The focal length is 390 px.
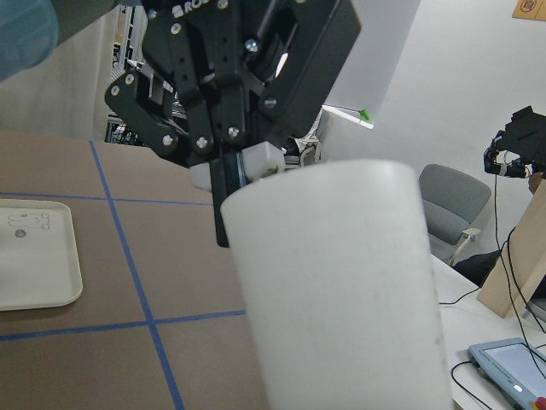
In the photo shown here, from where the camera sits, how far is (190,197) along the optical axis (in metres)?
1.011

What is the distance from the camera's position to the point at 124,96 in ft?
0.675

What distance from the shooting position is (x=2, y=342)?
465 mm

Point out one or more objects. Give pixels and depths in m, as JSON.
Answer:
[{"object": "cup", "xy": [341, 290], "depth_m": 0.127}]

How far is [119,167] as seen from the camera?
1053 mm

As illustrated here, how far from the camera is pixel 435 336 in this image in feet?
0.455

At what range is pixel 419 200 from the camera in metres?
0.146

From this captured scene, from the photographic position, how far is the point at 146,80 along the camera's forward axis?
0.684ft

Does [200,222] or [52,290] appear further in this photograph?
[200,222]

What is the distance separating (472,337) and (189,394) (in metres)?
0.784

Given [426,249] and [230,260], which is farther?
[230,260]

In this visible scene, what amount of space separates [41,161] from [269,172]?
96.5 cm

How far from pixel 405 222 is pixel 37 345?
50.2cm

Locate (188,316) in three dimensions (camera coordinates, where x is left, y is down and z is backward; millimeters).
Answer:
(130, 172, -602)

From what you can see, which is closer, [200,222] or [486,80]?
[200,222]

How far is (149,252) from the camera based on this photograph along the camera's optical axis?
73.0 centimetres

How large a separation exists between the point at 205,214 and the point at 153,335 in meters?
0.424

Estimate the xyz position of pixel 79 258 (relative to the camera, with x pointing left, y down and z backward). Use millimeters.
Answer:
(322, 91, -655)
